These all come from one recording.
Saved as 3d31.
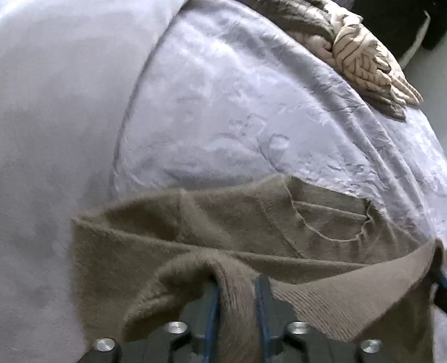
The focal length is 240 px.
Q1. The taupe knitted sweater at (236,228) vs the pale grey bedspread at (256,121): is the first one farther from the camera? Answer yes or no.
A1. no

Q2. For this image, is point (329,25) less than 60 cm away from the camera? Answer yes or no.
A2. yes

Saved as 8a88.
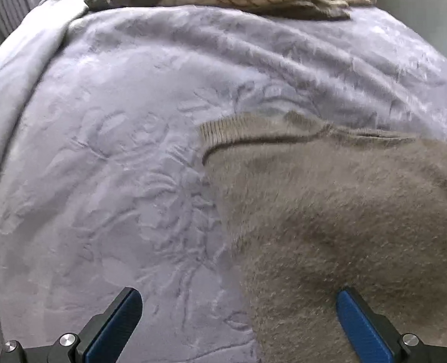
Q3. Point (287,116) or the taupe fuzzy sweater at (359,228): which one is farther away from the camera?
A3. point (287,116)

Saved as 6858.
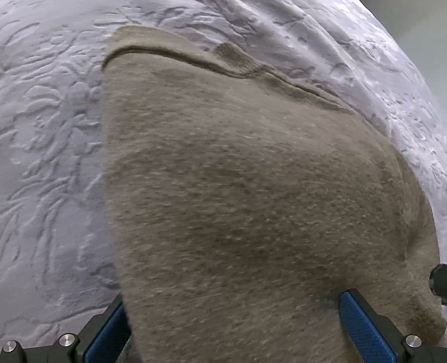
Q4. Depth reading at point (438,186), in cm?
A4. 22.8 cm

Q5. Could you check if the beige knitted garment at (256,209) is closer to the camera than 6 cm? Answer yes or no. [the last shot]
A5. no

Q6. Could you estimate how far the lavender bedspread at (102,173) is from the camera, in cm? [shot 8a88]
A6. 15.9 cm

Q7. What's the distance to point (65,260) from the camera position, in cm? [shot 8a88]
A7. 13.2 cm

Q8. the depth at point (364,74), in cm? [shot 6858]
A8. 21.1 cm

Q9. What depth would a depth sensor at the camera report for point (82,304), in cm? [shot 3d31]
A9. 13.2 cm

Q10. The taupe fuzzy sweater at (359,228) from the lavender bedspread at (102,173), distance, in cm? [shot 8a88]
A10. 17.1 cm

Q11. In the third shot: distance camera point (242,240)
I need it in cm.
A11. 8.2 cm

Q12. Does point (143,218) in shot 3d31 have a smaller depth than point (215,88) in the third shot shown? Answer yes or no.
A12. no

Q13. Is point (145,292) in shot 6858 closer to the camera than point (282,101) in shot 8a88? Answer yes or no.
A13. yes

